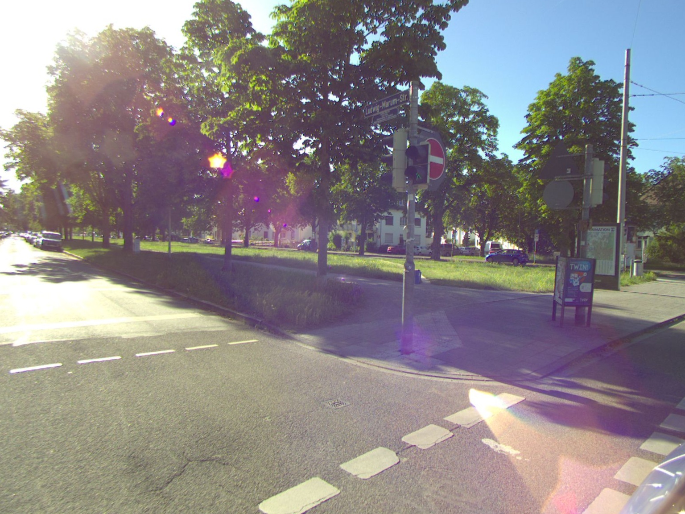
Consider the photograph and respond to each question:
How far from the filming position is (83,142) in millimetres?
28551

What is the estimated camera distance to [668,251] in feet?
190

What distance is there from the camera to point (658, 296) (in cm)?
1401

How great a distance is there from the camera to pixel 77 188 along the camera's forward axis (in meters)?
40.6

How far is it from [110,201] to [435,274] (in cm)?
2603

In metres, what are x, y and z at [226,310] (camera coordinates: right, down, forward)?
(-2.58, 1.14, 9.70)

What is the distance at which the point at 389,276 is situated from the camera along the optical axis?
53.4ft

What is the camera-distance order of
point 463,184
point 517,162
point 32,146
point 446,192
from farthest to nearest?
point 463,184 > point 446,192 > point 517,162 > point 32,146

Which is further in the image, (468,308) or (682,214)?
(682,214)

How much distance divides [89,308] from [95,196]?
3506 cm

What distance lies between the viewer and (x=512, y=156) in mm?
39770

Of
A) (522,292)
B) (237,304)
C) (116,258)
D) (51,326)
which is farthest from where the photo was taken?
(116,258)

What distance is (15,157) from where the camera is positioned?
27892mm

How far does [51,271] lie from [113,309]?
9.81 meters

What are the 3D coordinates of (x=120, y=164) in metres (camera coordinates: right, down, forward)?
(-14.48, -5.79, 27.84)

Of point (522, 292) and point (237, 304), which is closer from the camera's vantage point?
point (237, 304)

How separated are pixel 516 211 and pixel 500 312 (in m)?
47.4

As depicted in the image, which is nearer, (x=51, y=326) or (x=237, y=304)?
(x=51, y=326)

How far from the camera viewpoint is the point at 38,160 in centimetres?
2954

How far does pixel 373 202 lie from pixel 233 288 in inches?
1610

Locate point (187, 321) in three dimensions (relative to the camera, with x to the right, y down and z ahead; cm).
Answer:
(-292, 117, 815)

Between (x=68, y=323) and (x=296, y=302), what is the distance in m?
4.07

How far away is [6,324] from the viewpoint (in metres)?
7.18
